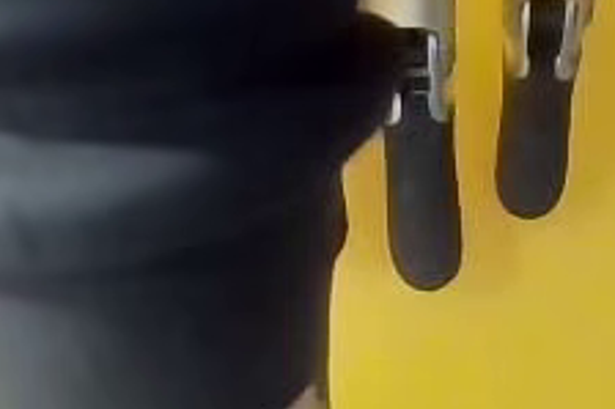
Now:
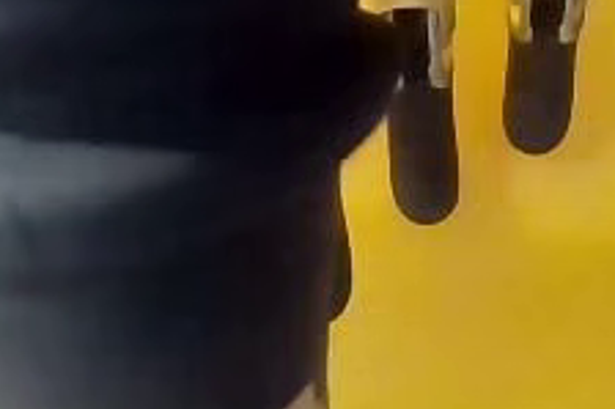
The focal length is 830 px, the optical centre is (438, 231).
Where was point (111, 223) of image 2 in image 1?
on the gripper
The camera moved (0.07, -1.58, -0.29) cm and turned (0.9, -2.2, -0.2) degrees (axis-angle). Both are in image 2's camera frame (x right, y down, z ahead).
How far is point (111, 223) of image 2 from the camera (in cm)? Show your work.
Same point in image 1: it moves with the camera, so can't triangulate
Depth ≈ 5.0 cm
